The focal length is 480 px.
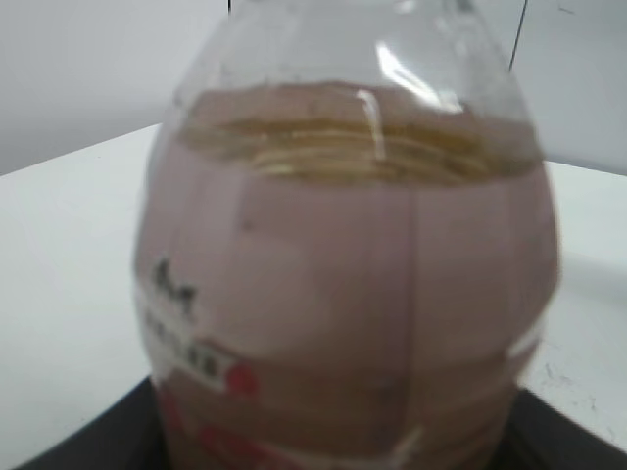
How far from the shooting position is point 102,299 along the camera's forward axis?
257 mm

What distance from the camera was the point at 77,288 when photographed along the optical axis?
261 millimetres

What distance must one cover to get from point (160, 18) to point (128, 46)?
50mm

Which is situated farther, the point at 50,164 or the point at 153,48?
the point at 153,48

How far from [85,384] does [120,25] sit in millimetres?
416

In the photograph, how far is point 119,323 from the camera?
9.60 inches

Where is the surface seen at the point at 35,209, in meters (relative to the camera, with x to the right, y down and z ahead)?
(-0.186, -0.008, 0.322)

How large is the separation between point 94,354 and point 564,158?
1.585 ft

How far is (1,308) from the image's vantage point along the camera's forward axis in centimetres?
23.8

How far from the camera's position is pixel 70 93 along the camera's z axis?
0.49m

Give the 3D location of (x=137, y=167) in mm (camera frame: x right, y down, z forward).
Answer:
(-150, -45, 404)

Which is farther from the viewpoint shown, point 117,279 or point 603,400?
point 117,279

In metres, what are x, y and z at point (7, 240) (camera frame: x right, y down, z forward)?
(-0.183, 0.011, 0.287)

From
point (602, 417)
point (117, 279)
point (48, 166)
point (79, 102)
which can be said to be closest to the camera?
point (602, 417)

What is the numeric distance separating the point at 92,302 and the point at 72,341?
0.03 metres

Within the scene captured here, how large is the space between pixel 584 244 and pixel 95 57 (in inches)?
18.84

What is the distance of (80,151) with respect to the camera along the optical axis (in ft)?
1.37

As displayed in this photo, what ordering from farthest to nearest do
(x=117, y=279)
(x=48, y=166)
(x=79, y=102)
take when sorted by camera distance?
(x=79, y=102)
(x=48, y=166)
(x=117, y=279)

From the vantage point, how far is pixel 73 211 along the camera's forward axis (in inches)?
12.86

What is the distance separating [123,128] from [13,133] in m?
0.12

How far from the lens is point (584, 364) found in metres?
0.22

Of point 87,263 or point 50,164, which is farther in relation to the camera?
point 50,164

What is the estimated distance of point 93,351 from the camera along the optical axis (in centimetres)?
22.5
